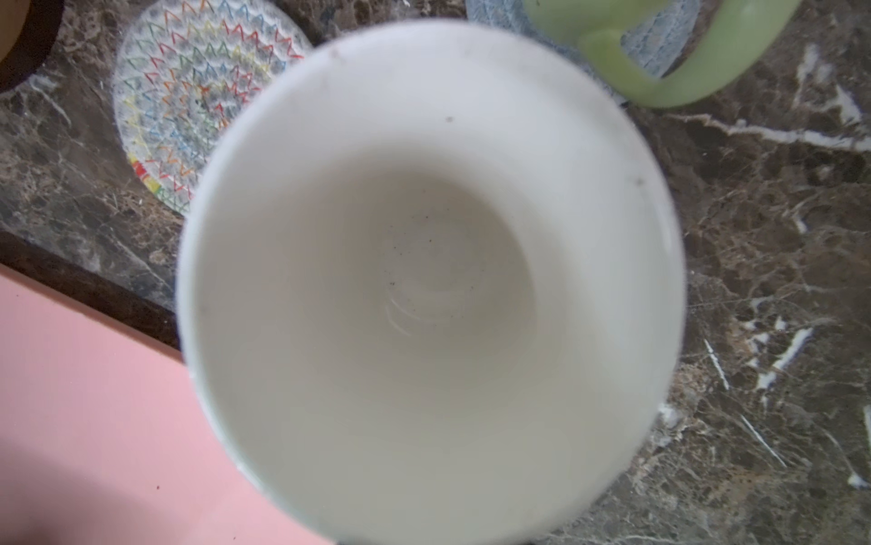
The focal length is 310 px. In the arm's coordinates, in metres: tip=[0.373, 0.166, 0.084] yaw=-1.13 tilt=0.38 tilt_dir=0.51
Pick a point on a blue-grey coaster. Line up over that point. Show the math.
Blue-grey coaster: pixel (654, 42)
Where the gripper would land: (435, 356)
Gap right in the image: about 0.104 m
Gap up in the image: about 0.146 m
Image right, in the arm's axes = (cos(yaw), sin(yaw)) = (cos(-1.13), sin(-1.13)) = (0.427, -0.904)
Image up, in the arm's axes = (-sin(yaw), cos(yaw)) = (0.904, 0.427)
Move = gap right * image right + gap up * image up = 0.104 * (0.427, -0.904) + 0.146 * (0.904, 0.427) = (0.176, -0.032) m
Goal = tip + move = (0.373, 0.166) + (0.176, -0.032) = (0.549, 0.134) m
Length of the move = sqrt(0.176^2 + (-0.032)^2) = 0.179 m
Lined up before moving (within 0.02 m)? 0.179 >= 0.02, so no
